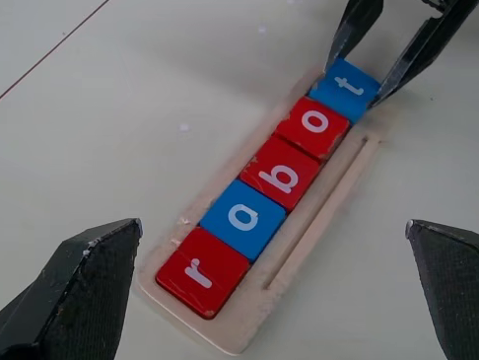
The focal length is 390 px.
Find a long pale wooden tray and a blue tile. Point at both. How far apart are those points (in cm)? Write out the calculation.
Long pale wooden tray: pixel (232, 330), depth ~ 16.8 cm
Blue tile: pixel (244, 218), depth ~ 18.7 cm
Offset across the image ~ 4.8 cm
Depth offset = 18.7 - 16.8 = 1.9 cm
Total distance = sqrt(offset across the image**2 + depth offset**2) = sqrt(4.8**2 + 1.9**2) = 5.2 cm
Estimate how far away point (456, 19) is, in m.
0.20
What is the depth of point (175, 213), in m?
0.19
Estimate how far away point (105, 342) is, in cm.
7.7
